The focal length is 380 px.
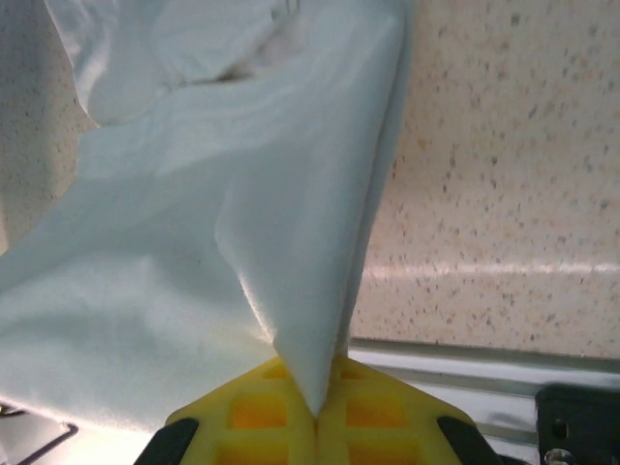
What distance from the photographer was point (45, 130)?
32.3 cm

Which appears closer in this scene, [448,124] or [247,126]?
[448,124]

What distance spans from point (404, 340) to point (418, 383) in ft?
0.089

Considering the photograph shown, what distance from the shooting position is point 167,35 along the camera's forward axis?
22.9 cm

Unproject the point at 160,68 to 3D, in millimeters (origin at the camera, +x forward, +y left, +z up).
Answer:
(241, 97, 108)

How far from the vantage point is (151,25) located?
23.3 centimetres

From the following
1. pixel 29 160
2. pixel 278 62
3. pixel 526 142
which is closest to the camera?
pixel 526 142

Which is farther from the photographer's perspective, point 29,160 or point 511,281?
point 29,160

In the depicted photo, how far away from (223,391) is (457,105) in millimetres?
157

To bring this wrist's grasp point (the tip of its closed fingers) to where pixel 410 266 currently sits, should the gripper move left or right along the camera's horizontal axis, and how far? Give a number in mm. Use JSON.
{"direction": "right", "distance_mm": 52}

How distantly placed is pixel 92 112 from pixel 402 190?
233 millimetres

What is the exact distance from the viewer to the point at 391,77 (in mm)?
177

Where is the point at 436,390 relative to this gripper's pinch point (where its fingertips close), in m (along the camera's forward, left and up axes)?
(0.124, -0.070, -0.054)

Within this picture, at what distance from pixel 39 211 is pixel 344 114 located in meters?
0.337

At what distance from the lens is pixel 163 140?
250mm

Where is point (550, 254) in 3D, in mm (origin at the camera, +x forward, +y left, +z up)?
(170, -108, -8)

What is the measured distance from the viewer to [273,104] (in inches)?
8.06

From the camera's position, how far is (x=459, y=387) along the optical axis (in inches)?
8.22

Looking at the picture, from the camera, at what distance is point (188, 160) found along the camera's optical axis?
9.45 inches

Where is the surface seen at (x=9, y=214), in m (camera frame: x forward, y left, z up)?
(0.395, 0.318, 0.023)

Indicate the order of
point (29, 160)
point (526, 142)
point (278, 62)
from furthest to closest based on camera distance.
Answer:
point (29, 160), point (278, 62), point (526, 142)

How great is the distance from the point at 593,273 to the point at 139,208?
256mm

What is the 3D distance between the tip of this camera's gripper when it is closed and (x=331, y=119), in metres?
0.127

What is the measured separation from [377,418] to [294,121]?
0.159 m

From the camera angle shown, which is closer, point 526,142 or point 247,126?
point 526,142

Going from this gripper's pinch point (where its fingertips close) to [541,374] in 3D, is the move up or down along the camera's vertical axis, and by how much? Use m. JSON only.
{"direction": "down", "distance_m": 0.034}

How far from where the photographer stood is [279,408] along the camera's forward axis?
7.0cm
